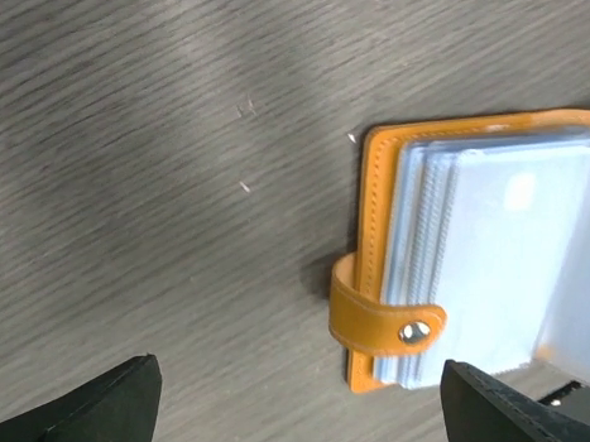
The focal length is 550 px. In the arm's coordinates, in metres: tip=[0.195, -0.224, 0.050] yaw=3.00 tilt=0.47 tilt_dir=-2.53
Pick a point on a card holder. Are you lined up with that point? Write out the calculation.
Card holder: pixel (377, 330)
Going straight down, the gripper lands at: (257, 299)
Offset right in the image ~ 0.029 m
Offset up in the image ~ -0.001 m
Image right, in the arm's axes = (cos(yaw), sin(yaw)) = (cos(3.00), sin(3.00)) = (-0.990, 0.141)
Image up, in the arm's axes = (-sin(yaw), cos(yaw)) = (-0.141, -0.990)
Move = offset right * image right + offset up * image up = 0.029 * (-0.990, 0.141) + (-0.001) * (-0.141, -0.990) = (-0.029, 0.005) m
Target = tip + move = (0.195, -0.224) + (-0.029, 0.005) = (0.166, -0.219) m
Distance to move = sqrt((-0.029)**2 + 0.005**2) = 0.029 m
Lined up (within 0.02 m)? 0.029 >= 0.02, so no
